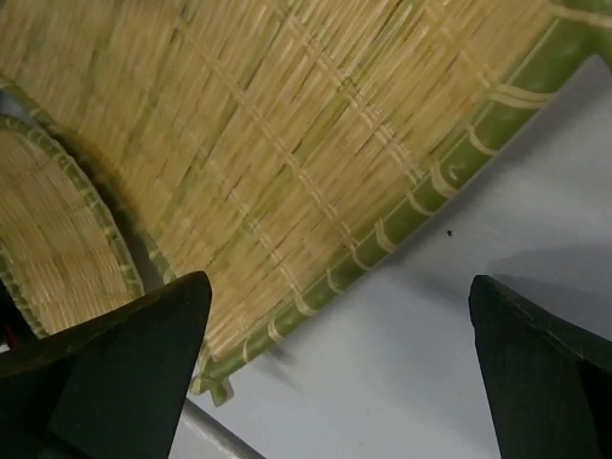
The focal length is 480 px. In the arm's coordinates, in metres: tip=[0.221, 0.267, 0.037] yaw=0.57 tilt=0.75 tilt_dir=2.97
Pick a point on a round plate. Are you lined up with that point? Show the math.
Round plate: at (43, 230)
Going straight down, the gripper lands at: (361, 269)
Offset right in the picture ≈ -0.236 m
Offset up in the picture ≈ -0.042 m (measured in the arm's xy plane; from this camera angle, the point appears above the landing spot)
Picture right, in the arm's axes = (cos(yaw), sin(yaw)) = (cos(0.57), sin(0.57)) = (0.842, 0.540)
Picture up, in the arm's axes = (-sin(yaw), cos(yaw)) = (-0.540, 0.842)
Move = offset right × picture right + offset up × picture up = -0.236 × (0.842, 0.540) + (-0.042) × (-0.540, 0.842) = (-0.176, -0.163) m
New position = tip + move = (0.221, 0.267) + (-0.176, -0.163) = (0.045, 0.104) m
Length of the move = √((-0.176)² + (-0.163)²) = 0.240 m
Lined up (within 0.02 m)? 0.240 ≥ 0.02, so no
